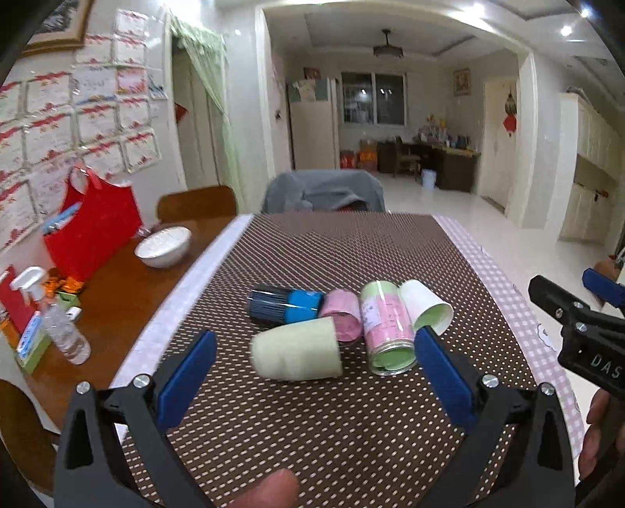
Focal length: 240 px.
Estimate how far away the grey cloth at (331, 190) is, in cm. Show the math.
Actual size ≈ 50.7 cm
Edges: (264, 192), (382, 190)
Size in the image = √((382 - 264)² + (192 - 190)²) = 118 px
Depth = focal length · actual size / size in the image = 240 · 50.7 / 118 = 103.1 cm
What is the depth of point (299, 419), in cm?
24.6
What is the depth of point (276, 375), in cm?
26.7
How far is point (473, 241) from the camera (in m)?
0.583
